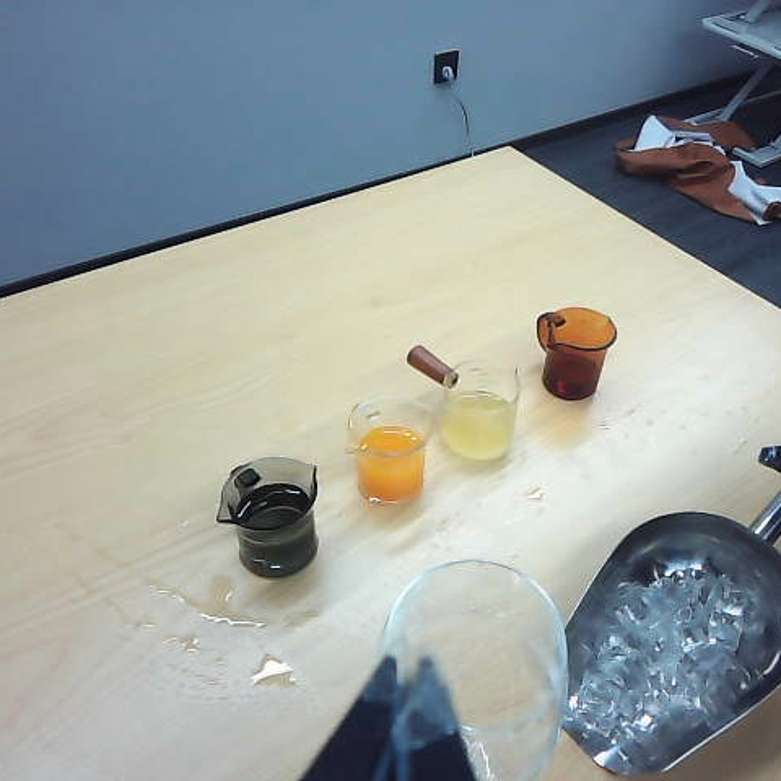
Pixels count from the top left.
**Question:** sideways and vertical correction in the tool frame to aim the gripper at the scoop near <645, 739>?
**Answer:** The in-plane displacement from the gripper axis to the scoop near <645, 739> amounts to 10.2 cm to the right and 29.2 cm down.

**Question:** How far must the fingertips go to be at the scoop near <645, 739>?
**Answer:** Measured from the fingertips, the scoop near <645, 739> is 37.1 cm away.

